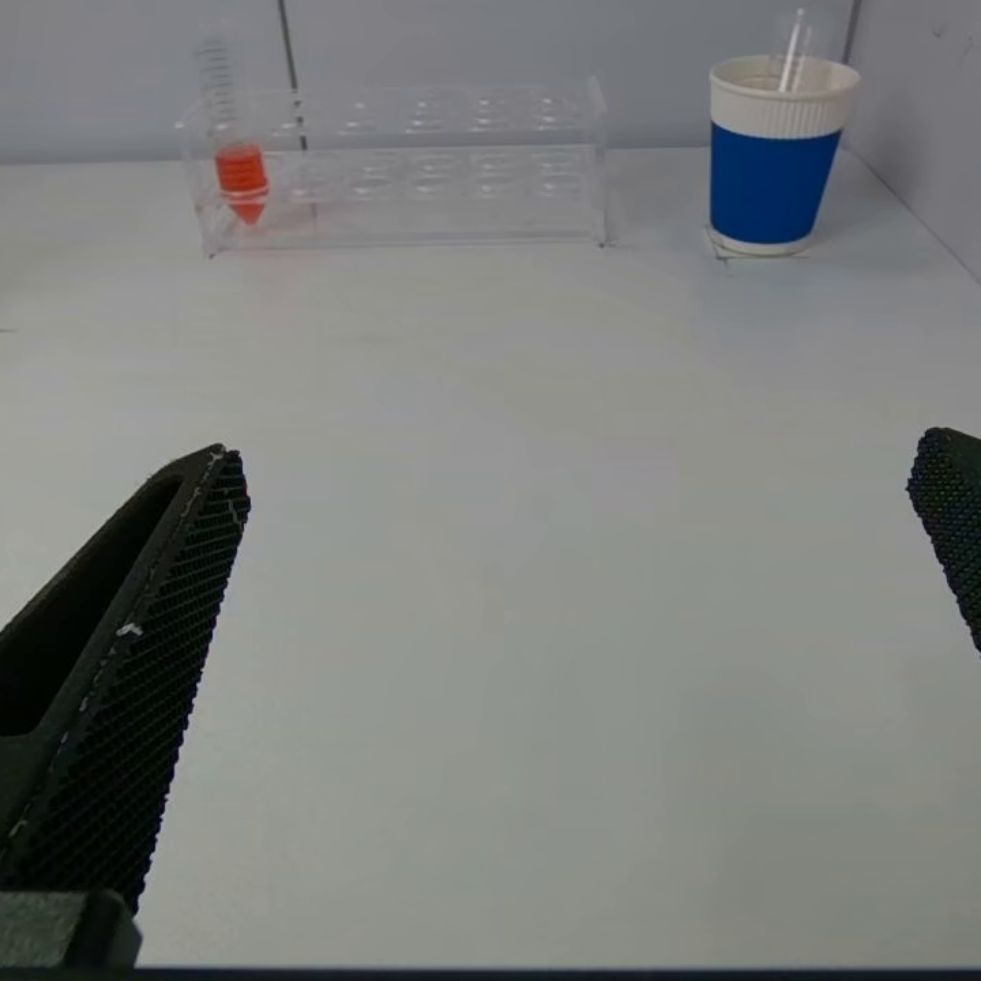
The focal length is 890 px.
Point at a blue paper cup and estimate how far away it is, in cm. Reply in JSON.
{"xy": [773, 127], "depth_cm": 45.0}
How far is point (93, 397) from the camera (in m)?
0.40
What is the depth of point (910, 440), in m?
0.36
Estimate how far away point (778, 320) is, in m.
0.45
